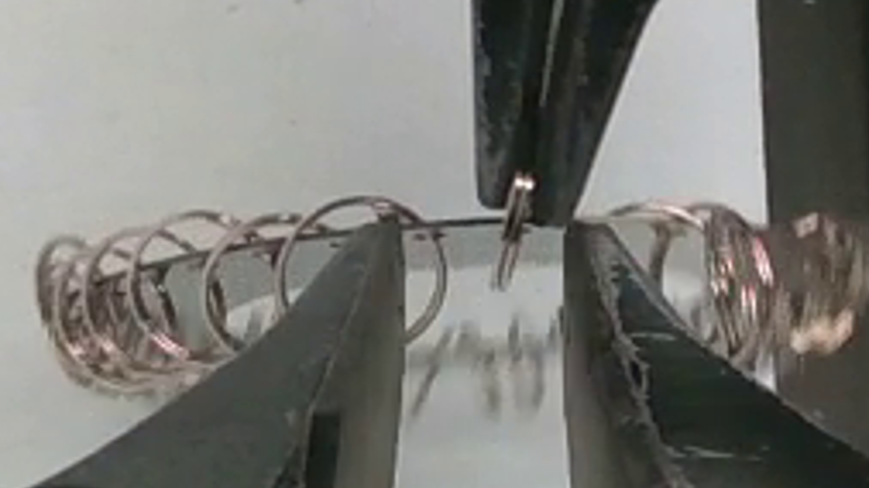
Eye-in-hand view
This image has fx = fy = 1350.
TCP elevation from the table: 20.1 cm
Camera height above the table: 34.3 cm
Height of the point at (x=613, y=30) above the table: 21.7 cm
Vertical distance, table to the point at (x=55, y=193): 0.0 cm
